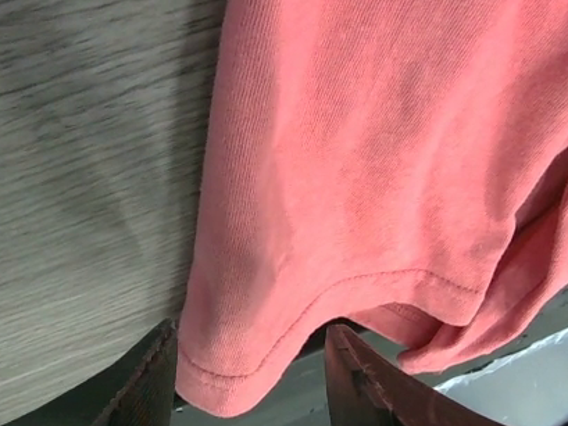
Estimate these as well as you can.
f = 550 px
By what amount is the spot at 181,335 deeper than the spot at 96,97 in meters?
0.053 m.
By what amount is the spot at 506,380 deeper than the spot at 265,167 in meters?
0.268 m.
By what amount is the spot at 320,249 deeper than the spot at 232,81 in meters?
0.058 m.
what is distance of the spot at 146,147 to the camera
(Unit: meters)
0.132 m.
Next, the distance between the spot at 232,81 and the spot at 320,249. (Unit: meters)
0.073 m.
